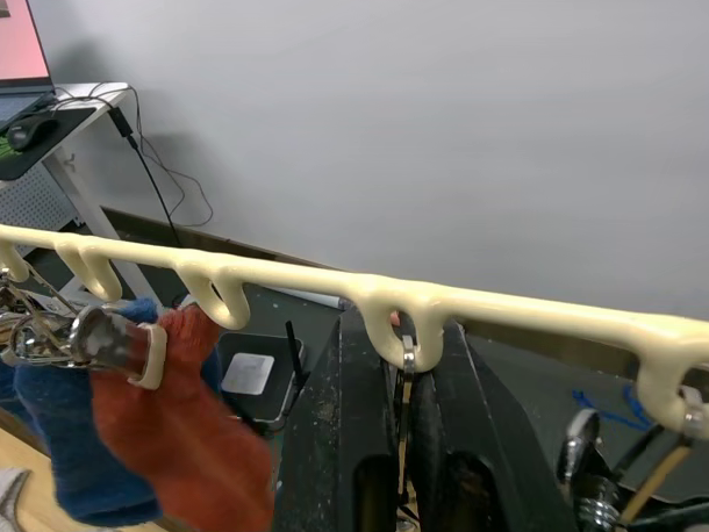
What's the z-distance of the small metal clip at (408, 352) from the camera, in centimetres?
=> 7.3 centimetres
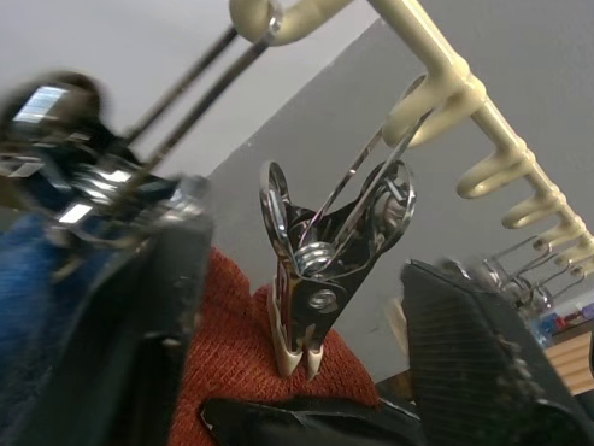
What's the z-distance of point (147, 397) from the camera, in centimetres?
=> 6.3 centimetres
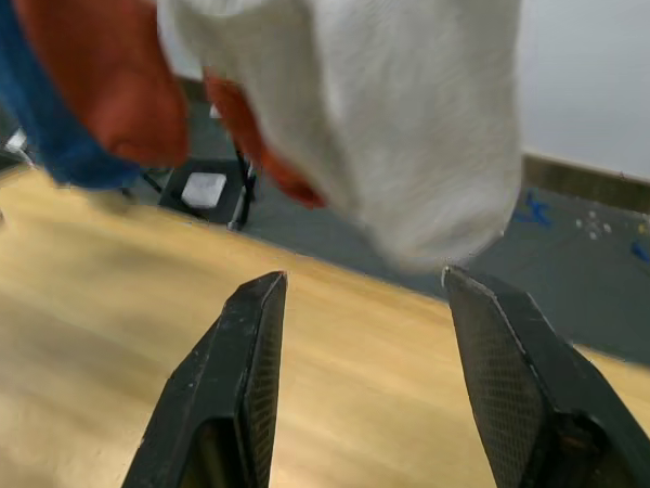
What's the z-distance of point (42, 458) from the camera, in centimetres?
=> 27.9 centimetres
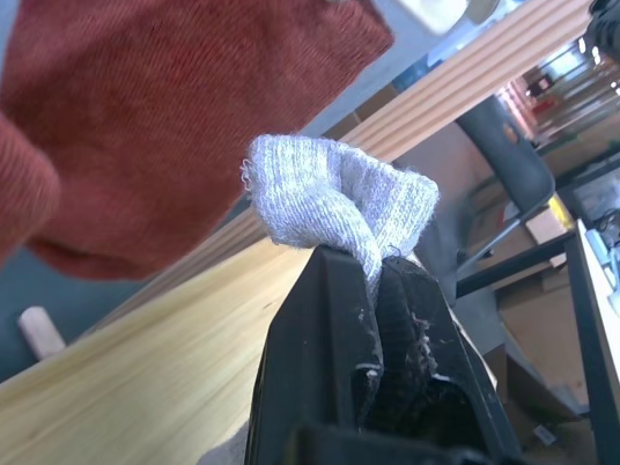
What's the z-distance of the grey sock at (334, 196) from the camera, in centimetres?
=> 9.5 centimetres
